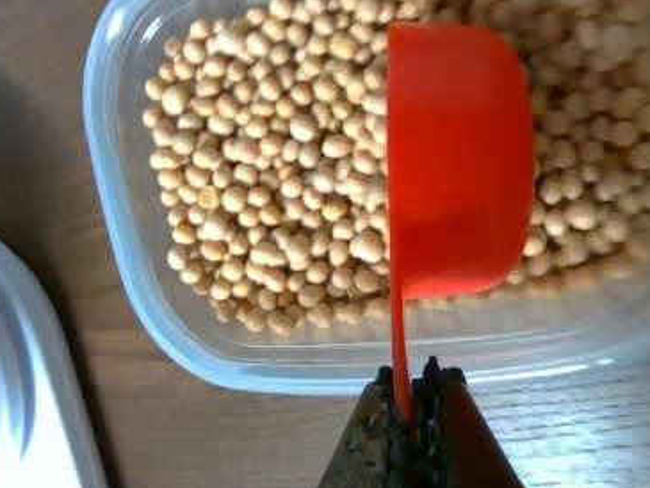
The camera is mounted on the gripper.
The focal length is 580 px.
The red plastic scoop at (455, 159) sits 4.0in from the camera.
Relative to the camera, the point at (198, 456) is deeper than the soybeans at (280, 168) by 4.6in.
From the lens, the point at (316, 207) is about 6.5in away.
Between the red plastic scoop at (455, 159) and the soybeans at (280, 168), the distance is 3.0in.
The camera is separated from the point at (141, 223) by 7.0in.
